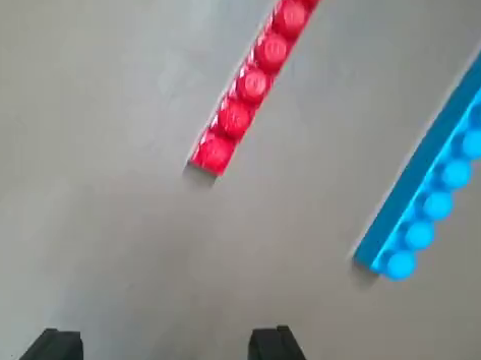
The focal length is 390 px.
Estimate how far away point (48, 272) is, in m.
0.381
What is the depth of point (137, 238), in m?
0.383
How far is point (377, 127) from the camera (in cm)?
38.8
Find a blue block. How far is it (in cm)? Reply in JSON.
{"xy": [478, 107], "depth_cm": 35.0}
